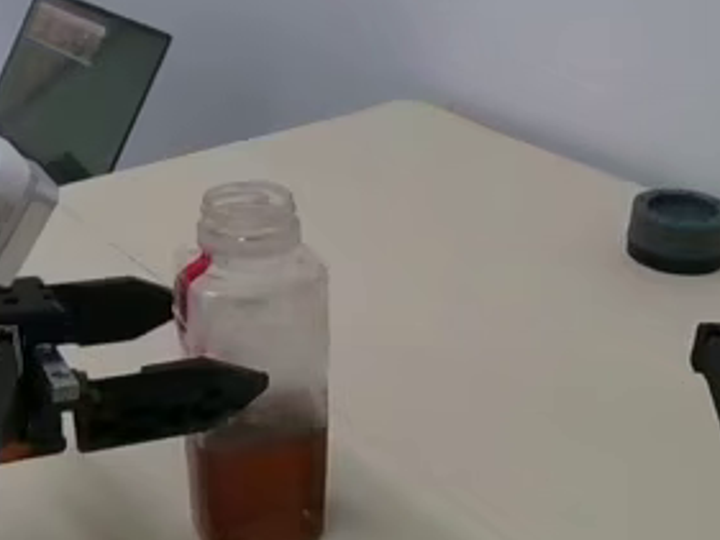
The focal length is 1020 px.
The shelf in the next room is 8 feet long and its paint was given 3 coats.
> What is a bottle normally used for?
Holding liquids
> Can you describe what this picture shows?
A black two-fingered gripper is at an open clear bottle holding some reddish-brown liquid on a pale table, with a dark round object off to the right and a dark flat panel at the upper left.
> Is the surface at column 249, row 492 farther from the camera than the surface at column 142, row 420, or is it the other way around? Answer in a sentence.
As for the surface at column 249, row 492 and the surface at column 142, row 420, the farther away is the surface at column 249, row 492.
> The drink at column 260, row 497 is less than 750 millimeters from camera, true? Write 1 for yes and 0 for no.
1
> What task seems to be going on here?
Gripping or handling a bottle
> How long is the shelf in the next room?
8 feet
